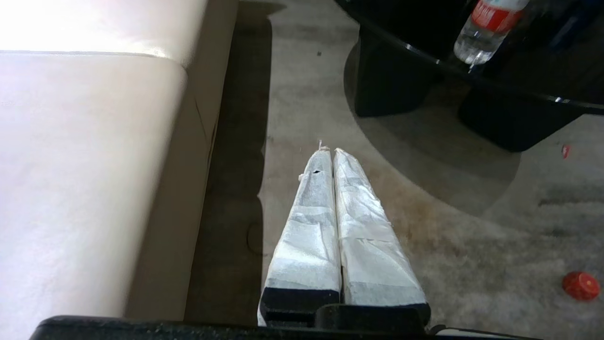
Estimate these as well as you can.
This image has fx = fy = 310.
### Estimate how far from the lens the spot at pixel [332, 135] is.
38.5in.

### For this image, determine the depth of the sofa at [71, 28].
19.7in.

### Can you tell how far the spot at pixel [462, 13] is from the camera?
24.2in.

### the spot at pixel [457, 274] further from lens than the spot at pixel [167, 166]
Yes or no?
Yes.

